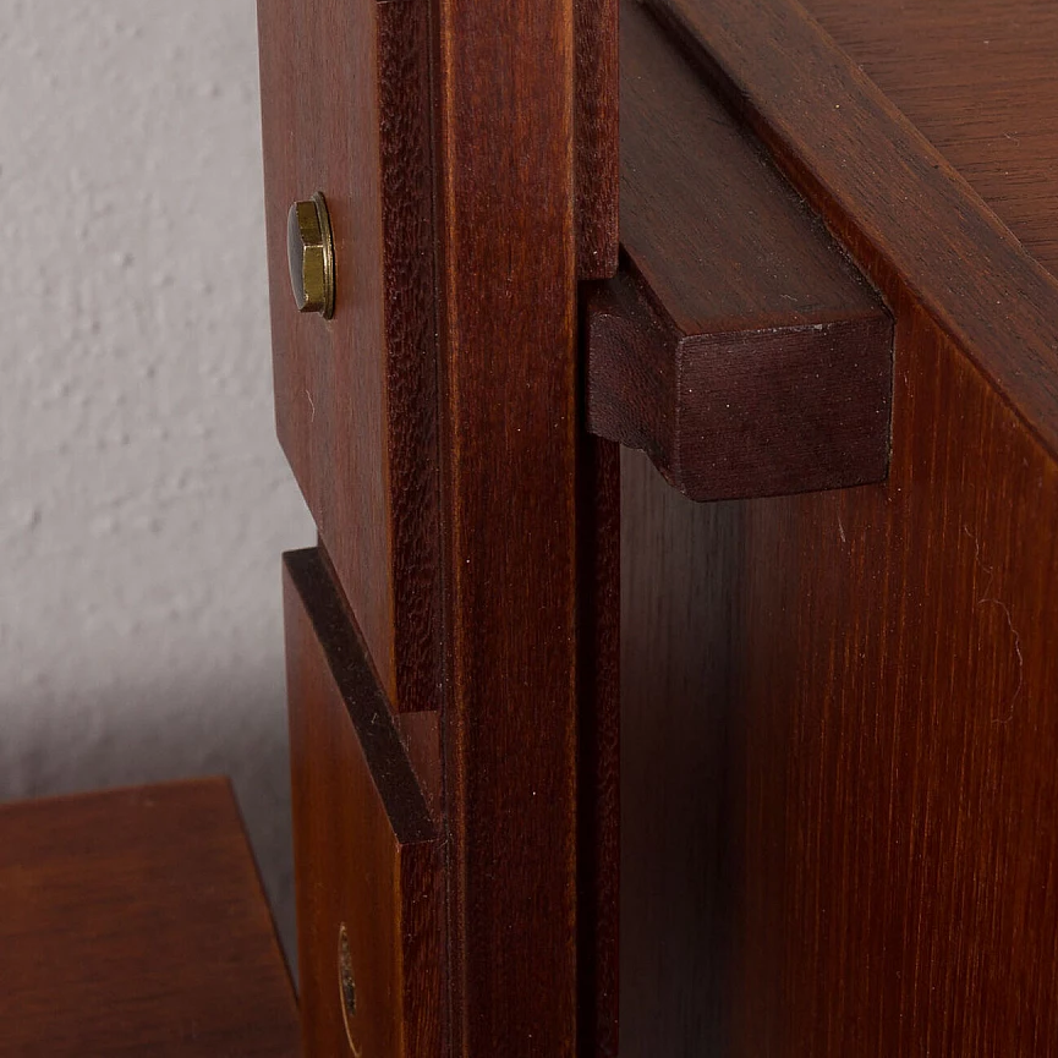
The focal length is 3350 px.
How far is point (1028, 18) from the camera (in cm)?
32.9
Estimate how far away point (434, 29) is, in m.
0.271
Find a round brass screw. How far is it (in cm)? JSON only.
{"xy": [312, 257], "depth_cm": 30.6}
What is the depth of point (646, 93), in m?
0.325
